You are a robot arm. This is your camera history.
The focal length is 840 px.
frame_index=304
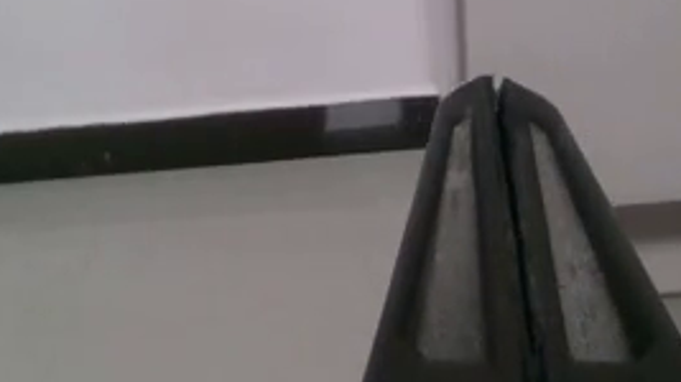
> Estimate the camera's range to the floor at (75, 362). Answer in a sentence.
The floor at (75, 362) has a depth from the camera of 77.0 centimeters.
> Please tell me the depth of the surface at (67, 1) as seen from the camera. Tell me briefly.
The surface at (67, 1) is at a depth of 79.8 centimeters.
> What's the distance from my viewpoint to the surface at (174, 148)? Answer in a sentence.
The surface at (174, 148) appears at a camera distance of 89.7 centimeters.
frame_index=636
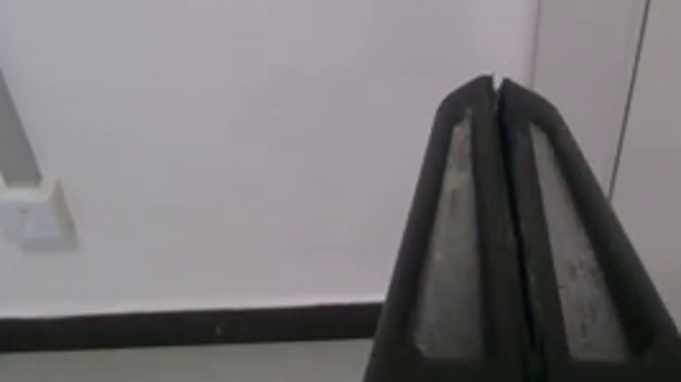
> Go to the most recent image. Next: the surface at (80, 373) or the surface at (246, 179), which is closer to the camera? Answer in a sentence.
Between the surface at (80, 373) and the surface at (246, 179), the one that comes first in depth is the surface at (246, 179).
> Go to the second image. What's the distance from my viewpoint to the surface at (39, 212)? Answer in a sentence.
The range from the camera to the surface at (39, 212) is 89.4 centimeters.
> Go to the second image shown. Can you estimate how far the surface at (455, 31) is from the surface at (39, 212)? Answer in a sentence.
Measured point to point, the surface at (39, 212) and the surface at (455, 31) are 46.8 centimeters apart.
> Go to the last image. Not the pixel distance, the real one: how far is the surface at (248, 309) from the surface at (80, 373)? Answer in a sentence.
Measured in 3D, the distance from the surface at (248, 309) to the surface at (80, 373) is 22.2 centimeters.
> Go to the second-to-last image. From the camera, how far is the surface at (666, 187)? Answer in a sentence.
From the lens, the surface at (666, 187) is about 63.3 centimeters away.
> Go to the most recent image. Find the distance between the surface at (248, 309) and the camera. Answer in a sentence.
The distance from the camera to the surface at (248, 309) is 102.3 centimeters.
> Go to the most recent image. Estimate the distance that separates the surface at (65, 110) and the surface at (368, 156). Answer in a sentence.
The straight-line distance between the surface at (65, 110) and the surface at (368, 156) is 30.3 centimeters.
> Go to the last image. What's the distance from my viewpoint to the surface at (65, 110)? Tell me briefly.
The surface at (65, 110) sits 83.5 centimeters from the camera.
